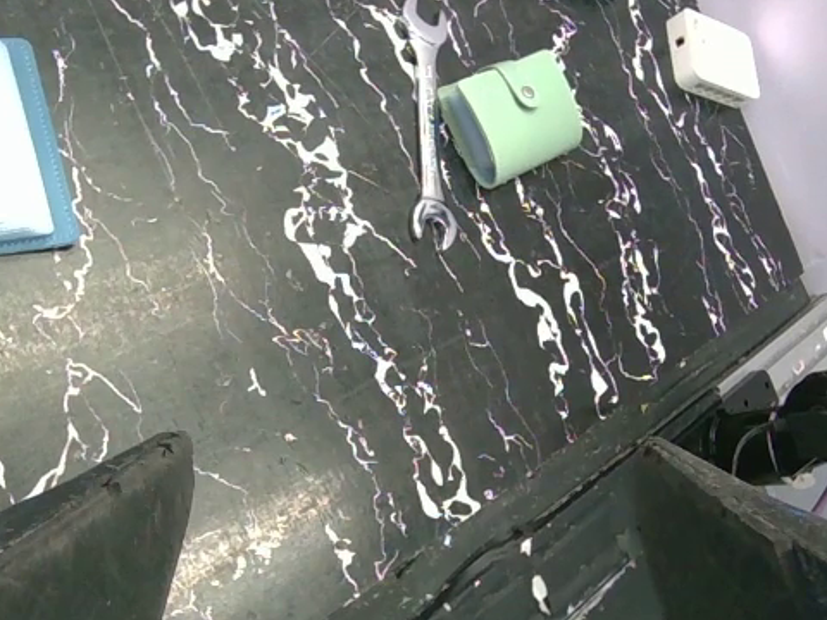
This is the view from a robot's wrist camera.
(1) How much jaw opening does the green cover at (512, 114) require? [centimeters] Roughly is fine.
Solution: approx. 7 cm
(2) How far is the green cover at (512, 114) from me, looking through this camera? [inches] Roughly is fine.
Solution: approx. 20 in
